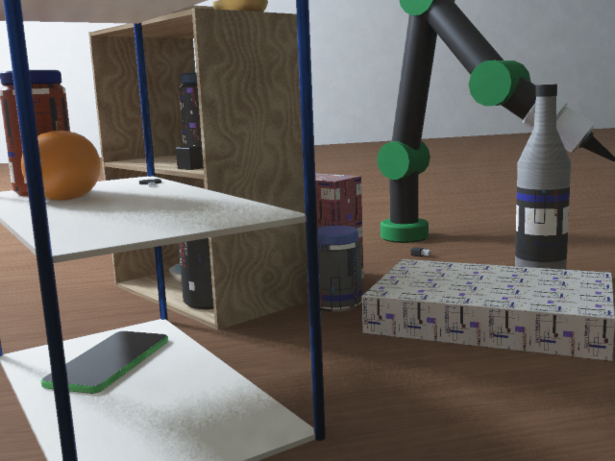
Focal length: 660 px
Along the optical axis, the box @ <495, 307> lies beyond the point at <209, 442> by 0.184 meters.
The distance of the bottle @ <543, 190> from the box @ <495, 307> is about 0.281 meters.
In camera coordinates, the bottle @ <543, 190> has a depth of 0.966 meters.
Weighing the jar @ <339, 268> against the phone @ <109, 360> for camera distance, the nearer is the phone.
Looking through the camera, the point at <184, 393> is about 0.679 meters away.
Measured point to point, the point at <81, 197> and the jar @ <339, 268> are 0.362 meters apart.
